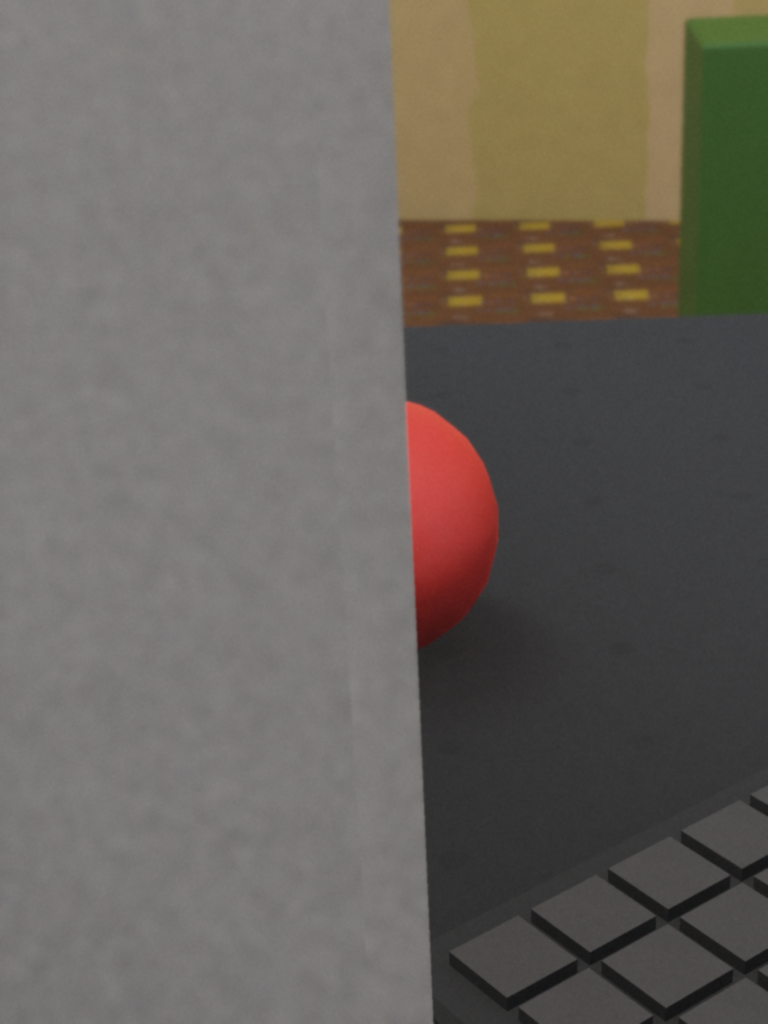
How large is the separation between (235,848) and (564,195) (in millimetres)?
3646

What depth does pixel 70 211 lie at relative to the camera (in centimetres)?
18.1

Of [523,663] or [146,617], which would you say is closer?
[146,617]

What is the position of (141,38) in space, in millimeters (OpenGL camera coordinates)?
(-23, 45, -176)

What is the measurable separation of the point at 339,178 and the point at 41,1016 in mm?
104

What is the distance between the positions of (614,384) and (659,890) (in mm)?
296

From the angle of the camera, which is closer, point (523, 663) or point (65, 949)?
point (65, 949)

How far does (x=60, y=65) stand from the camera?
175 millimetres

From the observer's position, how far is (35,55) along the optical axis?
0.573 feet

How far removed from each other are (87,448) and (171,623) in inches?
0.89

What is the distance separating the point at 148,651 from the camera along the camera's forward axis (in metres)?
0.203

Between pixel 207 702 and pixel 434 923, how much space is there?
17.0cm

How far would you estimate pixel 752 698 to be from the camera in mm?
435

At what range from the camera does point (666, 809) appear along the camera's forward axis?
0.396 m

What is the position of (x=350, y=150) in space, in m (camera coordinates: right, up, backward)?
(-0.003, 0.037, -0.189)

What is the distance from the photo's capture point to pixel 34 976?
217mm

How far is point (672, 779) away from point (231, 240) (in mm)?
248

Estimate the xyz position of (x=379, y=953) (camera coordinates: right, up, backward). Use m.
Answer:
(-0.001, -0.055, -0.232)

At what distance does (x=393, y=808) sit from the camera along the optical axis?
0.734ft

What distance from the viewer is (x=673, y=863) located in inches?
13.80
